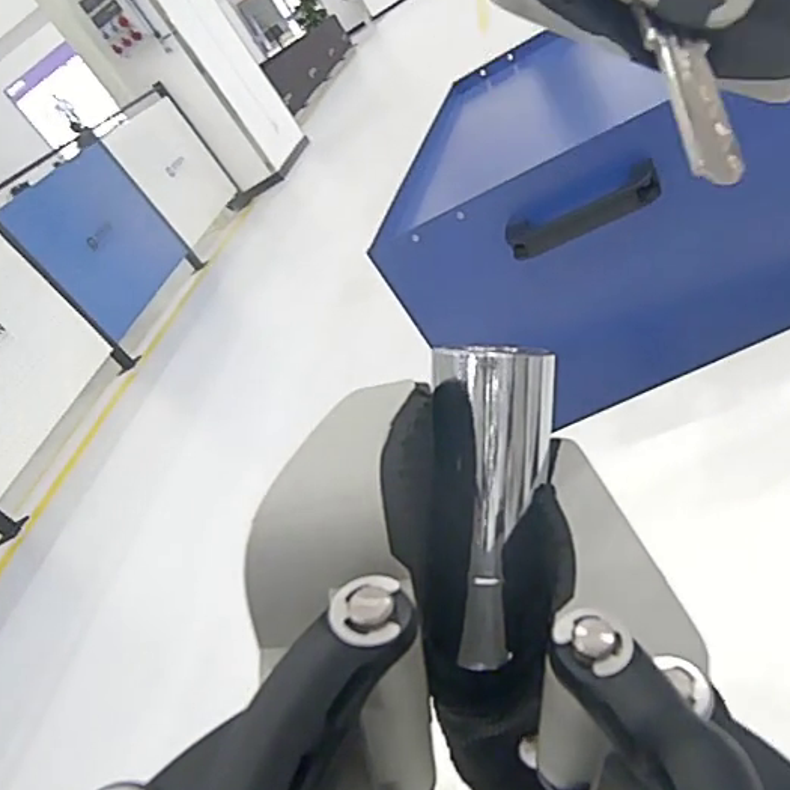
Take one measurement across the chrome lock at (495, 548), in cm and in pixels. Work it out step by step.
Physical size ≈ 4.9 cm
Endpoints: (495, 348), (495, 667)
Size in pixels = 667 - 348 = 319 px
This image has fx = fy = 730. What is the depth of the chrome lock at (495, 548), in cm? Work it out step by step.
Distance = focal length × physical size / size in pixels = 730 × 4.9 / 319 = 11.2 cm
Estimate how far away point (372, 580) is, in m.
0.089
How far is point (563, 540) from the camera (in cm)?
10.4
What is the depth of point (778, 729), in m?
0.399
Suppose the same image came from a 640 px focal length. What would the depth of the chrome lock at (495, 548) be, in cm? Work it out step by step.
Distance = focal length × physical size / size in pixels = 640 × 4.9 / 319 = 9.8 cm
